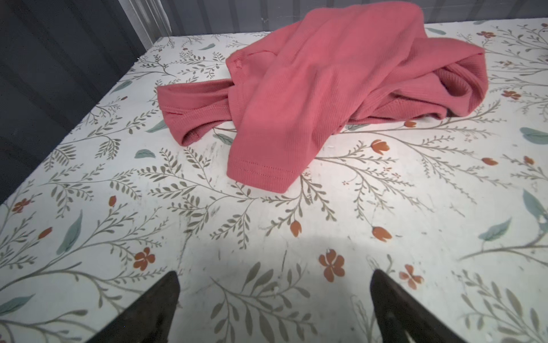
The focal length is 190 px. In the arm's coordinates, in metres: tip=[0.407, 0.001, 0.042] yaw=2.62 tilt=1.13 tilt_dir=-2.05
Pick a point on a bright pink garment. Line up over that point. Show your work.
Bright pink garment: pixel (352, 66)
Spot straight below the gripper: (277, 291)
Gap right in the image: about 0.070 m
Gap up in the image: about 0.144 m
Image right, in the arm's axes = (cos(yaw), sin(yaw)) = (cos(2.62), sin(2.62)) = (-0.867, 0.498)
Image up, in the arm's axes = (-sin(yaw), cos(yaw)) = (-0.498, -0.867)
Move = gap right * image right + gap up * image up = 0.070 * (-0.867, 0.498) + 0.144 * (-0.498, -0.867) = (-0.132, -0.090) m
Goal = tip + move = (0.407, 0.001) + (-0.132, -0.090) = (0.275, -0.089) m
Length of the move = sqrt((-0.132)^2 + (-0.090)^2) = 0.160 m
Already lined up (within 0.02 m)? 0.160 >= 0.02, so no
